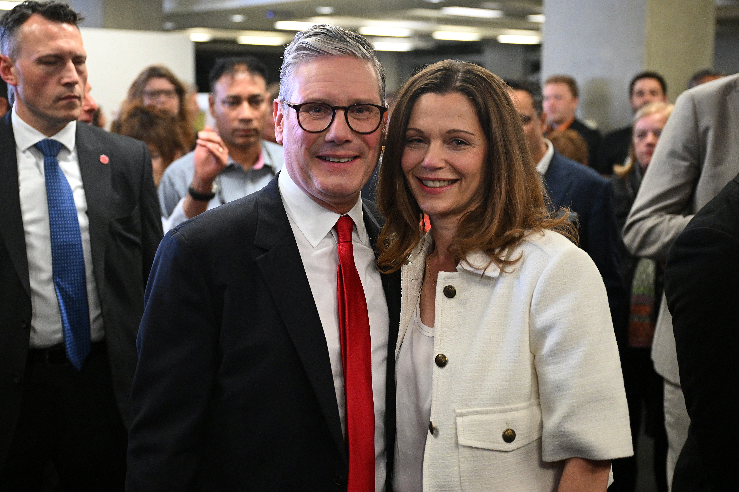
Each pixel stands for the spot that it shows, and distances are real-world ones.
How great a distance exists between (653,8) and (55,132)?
5456mm

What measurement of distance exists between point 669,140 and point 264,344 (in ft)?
5.07

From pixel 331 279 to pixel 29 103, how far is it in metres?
1.36

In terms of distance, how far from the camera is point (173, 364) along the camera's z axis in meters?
1.42

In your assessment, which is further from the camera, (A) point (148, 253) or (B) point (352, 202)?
(A) point (148, 253)

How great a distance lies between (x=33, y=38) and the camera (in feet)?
7.51

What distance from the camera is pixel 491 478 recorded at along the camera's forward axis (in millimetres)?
1402

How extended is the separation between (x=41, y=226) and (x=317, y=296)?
3.87 ft

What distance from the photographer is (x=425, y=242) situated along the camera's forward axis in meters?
1.71

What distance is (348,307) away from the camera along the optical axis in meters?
1.52

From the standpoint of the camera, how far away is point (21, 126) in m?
2.28

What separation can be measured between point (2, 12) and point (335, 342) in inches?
332

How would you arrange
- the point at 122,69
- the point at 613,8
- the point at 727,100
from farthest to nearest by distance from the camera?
the point at 122,69 → the point at 613,8 → the point at 727,100

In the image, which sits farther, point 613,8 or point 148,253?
point 613,8

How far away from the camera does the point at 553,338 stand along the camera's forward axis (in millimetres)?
1370

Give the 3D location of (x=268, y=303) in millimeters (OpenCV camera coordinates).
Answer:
(-216, 123, 1460)

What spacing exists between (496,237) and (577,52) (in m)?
5.67

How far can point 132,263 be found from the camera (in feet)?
7.78

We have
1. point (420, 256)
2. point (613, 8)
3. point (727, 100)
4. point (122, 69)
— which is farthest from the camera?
point (122, 69)

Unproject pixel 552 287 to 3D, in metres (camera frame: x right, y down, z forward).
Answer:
(0.37, 0.08, 1.39)

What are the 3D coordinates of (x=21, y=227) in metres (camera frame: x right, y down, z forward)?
(-1.09, -0.06, 2.15)

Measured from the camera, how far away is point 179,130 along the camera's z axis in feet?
13.4

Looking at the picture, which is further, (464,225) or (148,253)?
(148,253)
